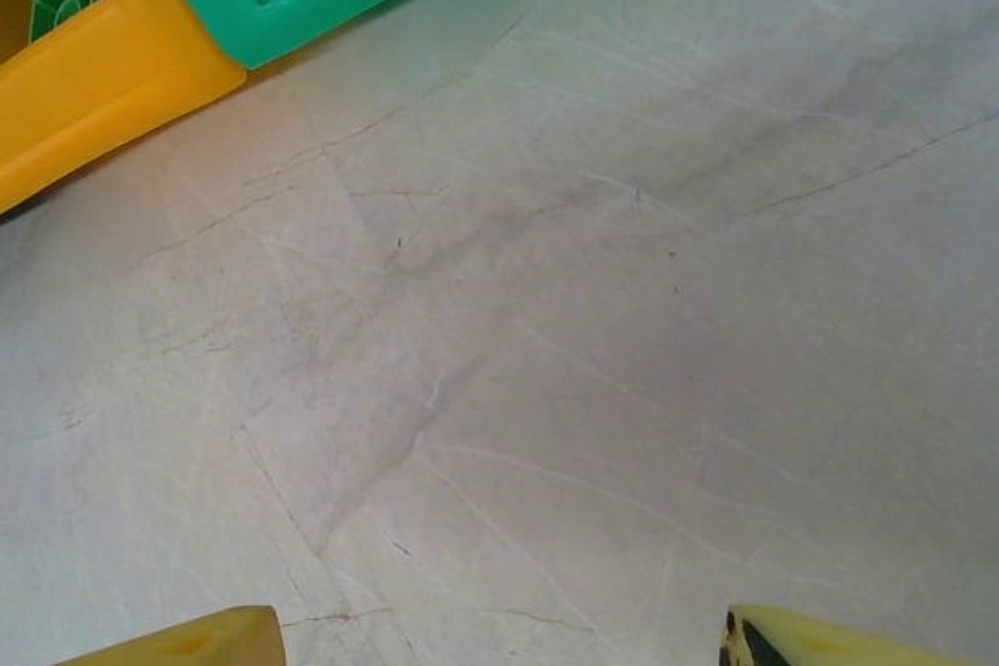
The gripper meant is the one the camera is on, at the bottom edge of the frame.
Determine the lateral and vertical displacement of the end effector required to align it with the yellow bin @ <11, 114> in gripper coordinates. Left: 5.1 inches and up: 2.0 inches
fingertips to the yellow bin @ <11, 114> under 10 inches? Yep
